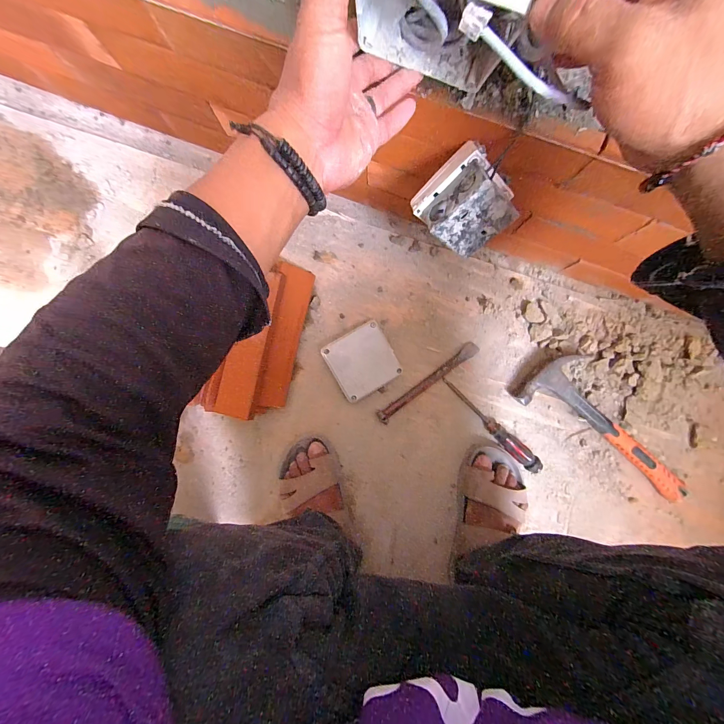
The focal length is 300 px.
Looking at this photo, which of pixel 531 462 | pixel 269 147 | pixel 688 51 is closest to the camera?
pixel 688 51

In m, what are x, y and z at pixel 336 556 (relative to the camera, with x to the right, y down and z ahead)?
(-0.034, 0.260, 0.406)

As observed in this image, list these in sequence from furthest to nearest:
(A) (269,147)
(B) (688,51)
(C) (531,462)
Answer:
(C) (531,462) → (A) (269,147) → (B) (688,51)

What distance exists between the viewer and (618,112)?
0.146 meters

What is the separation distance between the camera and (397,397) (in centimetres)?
51.6

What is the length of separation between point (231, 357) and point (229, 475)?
0.719 feet

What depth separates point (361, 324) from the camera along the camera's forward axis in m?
0.516

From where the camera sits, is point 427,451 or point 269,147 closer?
point 269,147

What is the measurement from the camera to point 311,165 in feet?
0.666

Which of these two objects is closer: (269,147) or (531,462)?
(269,147)

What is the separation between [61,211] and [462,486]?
0.861 m

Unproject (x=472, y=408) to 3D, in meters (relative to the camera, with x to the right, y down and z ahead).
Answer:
(0.188, 0.078, 0.516)

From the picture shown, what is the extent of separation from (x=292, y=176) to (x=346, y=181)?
49 millimetres

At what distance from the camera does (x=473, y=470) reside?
506mm

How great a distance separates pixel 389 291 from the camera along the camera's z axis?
1.702ft

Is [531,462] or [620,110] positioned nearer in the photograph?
[620,110]

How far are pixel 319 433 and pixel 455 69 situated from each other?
1.552 ft

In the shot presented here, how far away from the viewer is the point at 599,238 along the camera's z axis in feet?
1.368

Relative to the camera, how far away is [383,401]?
51.5cm

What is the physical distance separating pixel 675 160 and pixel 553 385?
0.394 m

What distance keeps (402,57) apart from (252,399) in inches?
16.88

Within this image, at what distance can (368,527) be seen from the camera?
523mm

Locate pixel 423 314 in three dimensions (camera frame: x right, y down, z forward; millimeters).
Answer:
(104, -80, 511)
